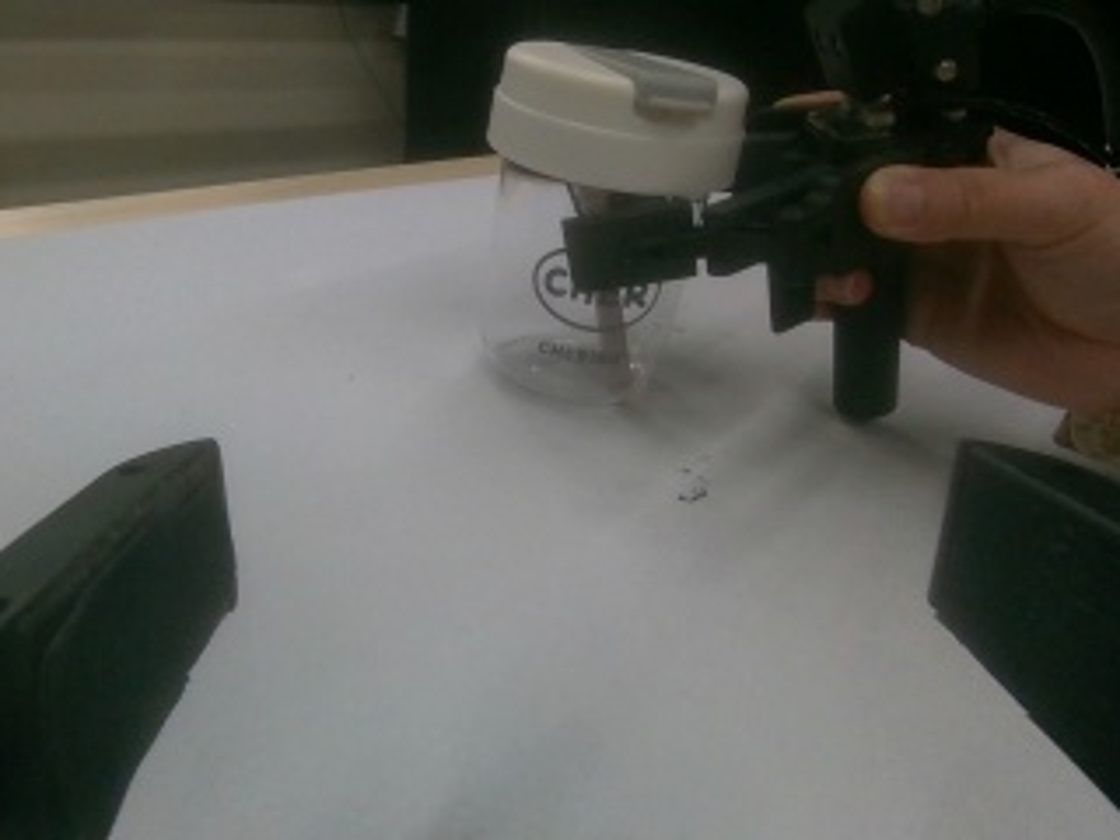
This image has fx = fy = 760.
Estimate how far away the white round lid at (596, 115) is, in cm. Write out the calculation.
Actual span ~ 7.6 cm
Opposite edges: (494, 97), (738, 142)
Apparent span = sqrt((738 - 494)**2 + (142 - 97)**2) = 248 px
Distance from the camera = focal length * actual span / apparent span = 760 * 7.6 / 248 = 23.3 cm
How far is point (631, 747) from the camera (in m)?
0.168
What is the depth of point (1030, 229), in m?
0.213
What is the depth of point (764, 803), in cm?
16.1
